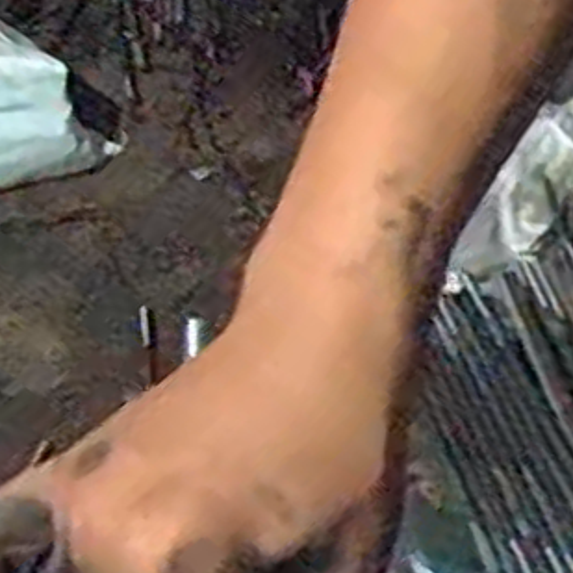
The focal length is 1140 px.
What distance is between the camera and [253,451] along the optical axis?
0.856ft

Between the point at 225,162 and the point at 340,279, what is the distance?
152.1cm

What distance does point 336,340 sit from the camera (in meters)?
0.278

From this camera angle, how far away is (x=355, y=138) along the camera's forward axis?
12.36 inches

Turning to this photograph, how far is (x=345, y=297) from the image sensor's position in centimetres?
28.5

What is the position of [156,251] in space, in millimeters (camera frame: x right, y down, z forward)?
(-191, -52, 1677)

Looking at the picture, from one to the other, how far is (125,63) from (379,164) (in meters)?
1.529

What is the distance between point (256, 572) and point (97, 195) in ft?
4.759

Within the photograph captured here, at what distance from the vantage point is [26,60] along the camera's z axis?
5.224 ft

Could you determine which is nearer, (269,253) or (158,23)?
(269,253)

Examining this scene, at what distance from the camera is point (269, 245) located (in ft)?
1.028

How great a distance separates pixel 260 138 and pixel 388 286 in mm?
1558

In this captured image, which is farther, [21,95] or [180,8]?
[180,8]

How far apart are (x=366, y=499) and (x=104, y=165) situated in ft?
4.820

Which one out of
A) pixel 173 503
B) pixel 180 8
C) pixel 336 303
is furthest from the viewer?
pixel 180 8

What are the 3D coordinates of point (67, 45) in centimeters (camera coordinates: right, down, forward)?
(-32.5, -35.7, 168.2)

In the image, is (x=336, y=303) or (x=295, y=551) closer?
(x=295, y=551)

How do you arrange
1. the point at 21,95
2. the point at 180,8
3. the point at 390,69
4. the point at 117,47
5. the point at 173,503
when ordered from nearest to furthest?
the point at 173,503 < the point at 390,69 < the point at 21,95 < the point at 117,47 < the point at 180,8

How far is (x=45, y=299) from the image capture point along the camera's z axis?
59.85 inches

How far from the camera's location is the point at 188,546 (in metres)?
0.244

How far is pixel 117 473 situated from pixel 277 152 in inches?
62.12

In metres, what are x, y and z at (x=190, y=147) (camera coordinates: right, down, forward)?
(-0.152, -0.219, 1.793)

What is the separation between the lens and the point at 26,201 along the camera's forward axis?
1.594m
